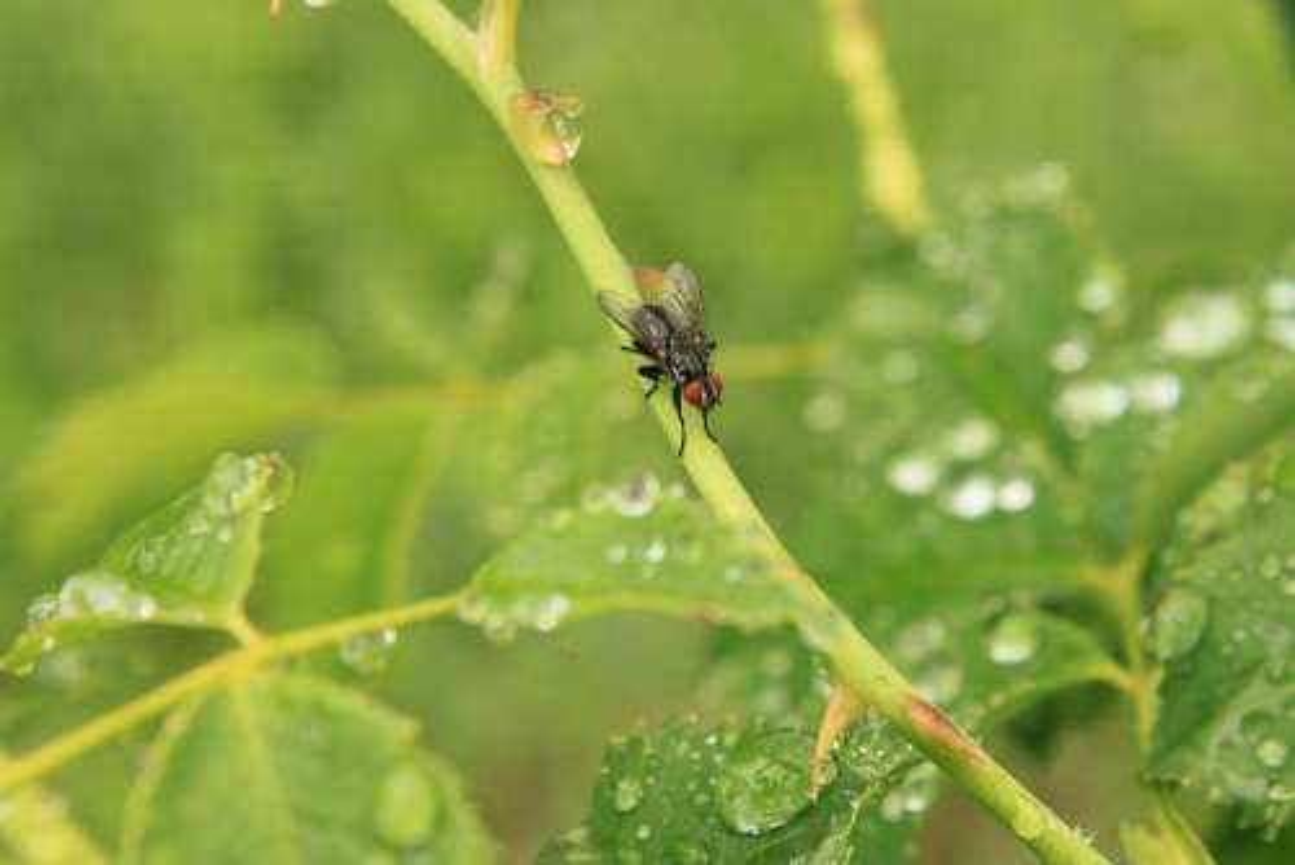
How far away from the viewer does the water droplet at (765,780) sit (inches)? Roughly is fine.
4

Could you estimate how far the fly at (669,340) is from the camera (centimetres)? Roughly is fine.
14

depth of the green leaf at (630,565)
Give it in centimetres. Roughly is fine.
10

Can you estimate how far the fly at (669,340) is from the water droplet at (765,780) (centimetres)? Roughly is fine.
3

